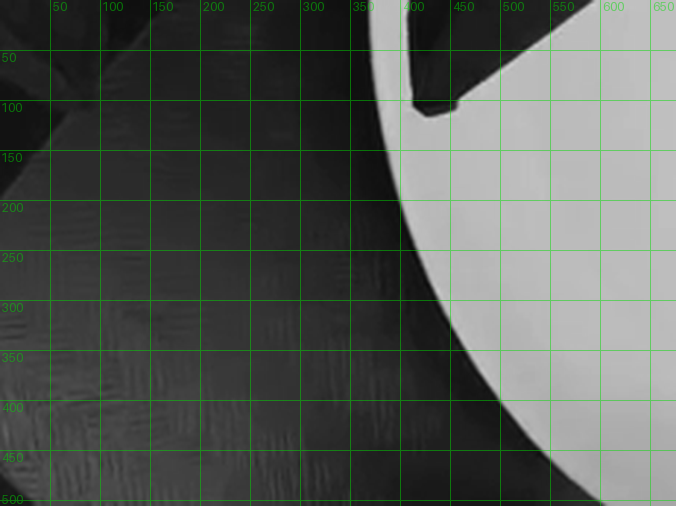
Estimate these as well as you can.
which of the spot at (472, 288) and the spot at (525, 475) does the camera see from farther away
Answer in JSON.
{"estimate": "spot at (525, 475)"}
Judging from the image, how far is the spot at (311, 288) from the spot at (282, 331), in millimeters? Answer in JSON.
{"estimate_mm": 11}
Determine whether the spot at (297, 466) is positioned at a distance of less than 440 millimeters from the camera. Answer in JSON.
{"estimate": true}
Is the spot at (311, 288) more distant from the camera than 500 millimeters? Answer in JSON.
{"estimate": false}
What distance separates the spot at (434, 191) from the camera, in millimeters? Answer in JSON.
{"estimate_mm": 183}
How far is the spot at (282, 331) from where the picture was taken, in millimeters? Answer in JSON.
{"estimate_mm": 199}
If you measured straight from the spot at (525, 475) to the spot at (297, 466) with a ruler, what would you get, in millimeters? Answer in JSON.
{"estimate_mm": 53}
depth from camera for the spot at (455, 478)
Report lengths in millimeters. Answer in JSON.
{"estimate_mm": 212}
